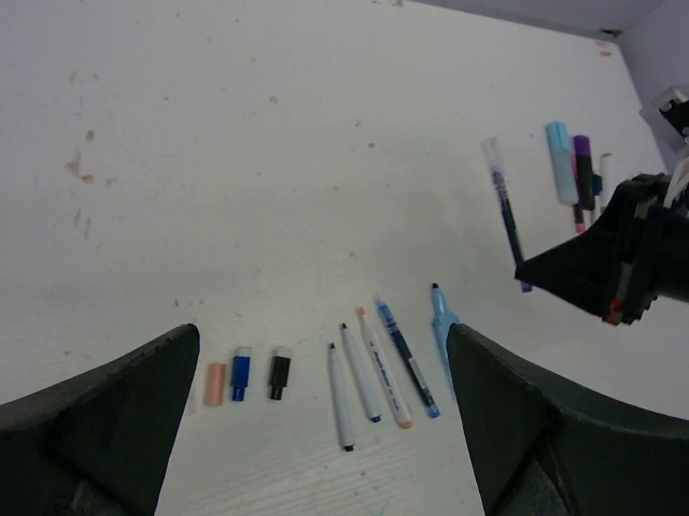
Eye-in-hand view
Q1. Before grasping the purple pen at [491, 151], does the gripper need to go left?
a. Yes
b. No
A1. b

